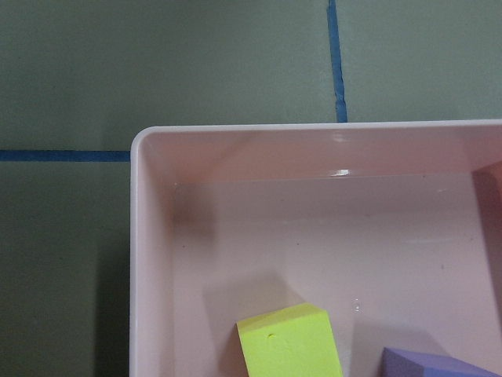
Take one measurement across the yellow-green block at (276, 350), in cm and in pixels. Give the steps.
True size ≈ 6.0 cm
Opposite edges: (244, 359), (333, 337)
Size in pixels = √((333 − 244)² + (359 − 337)²) = 92 px
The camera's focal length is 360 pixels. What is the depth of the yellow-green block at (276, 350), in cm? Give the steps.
Distance from the camera = focal length × true size ÷ size in pixels = 360 × 6.0 ÷ 92 = 23.5 cm
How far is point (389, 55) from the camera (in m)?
0.369
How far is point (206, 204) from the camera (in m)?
0.317
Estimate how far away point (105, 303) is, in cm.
29.5
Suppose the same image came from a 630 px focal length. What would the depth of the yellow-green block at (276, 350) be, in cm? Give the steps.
Distance from the camera = focal length × true size ÷ size in pixels = 630 × 6.0 ÷ 92 = 41.1 cm
